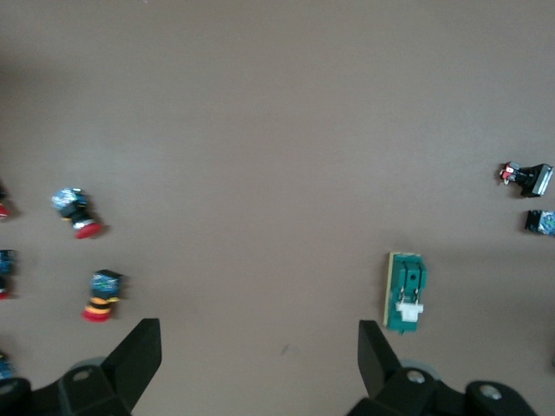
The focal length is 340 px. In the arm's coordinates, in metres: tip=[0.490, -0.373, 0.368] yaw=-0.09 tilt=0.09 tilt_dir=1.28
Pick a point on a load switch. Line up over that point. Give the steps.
Load switch: pixel (406, 292)
Going straight down, the gripper lands at: (270, 249)
Error right in the image: about 0.207 m
Error up in the image: about -0.067 m
Image right, in the arm's axes = (cos(yaw), sin(yaw)) = (cos(-0.09), sin(-0.09)) = (0.996, -0.090)
Image up, in the arm's axes = (-sin(yaw), cos(yaw)) = (0.090, 0.996)
Move = error right * image right + error up * image up = 0.207 * (0.996, -0.090) + (-0.067) * (0.090, 0.996) = (0.200, -0.085) m
Target = tip + move = (0.490, -0.373) + (0.200, -0.085) = (0.690, -0.458) m
Distance to move = sqrt(0.200^2 + (-0.085)^2) = 0.217 m
Lined up to begin with (within 0.02 m)? 0.217 >= 0.02, so no
